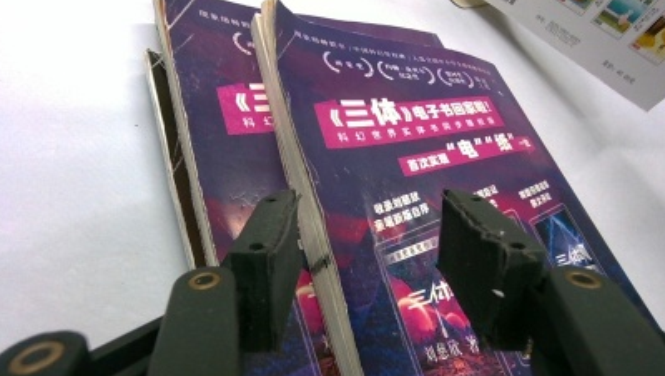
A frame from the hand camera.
Which is closer to the camera if you compare pixel x=552, y=336 and pixel x=286, y=202?
Answer:
Pixel x=552, y=336
Give me the range from the camera to pixel x=343, y=215. Measure in millimetres.
Answer:
About 143 mm
quick check: pixel x=315, y=44 or pixel x=75, y=195 closer to cam?
Answer:
Pixel x=75, y=195
Depth estimate for the purple books at x=388, y=158, please. Measure in millimetres.
Answer:
About 168 mm
Is the distance from the camera to pixel x=271, y=69 greater than the distance to pixel x=433, y=15?
Answer:
No
How far off is pixel x=433, y=15 from the purple books at x=388, y=158, in millimetres?
Answer:
About 197 mm
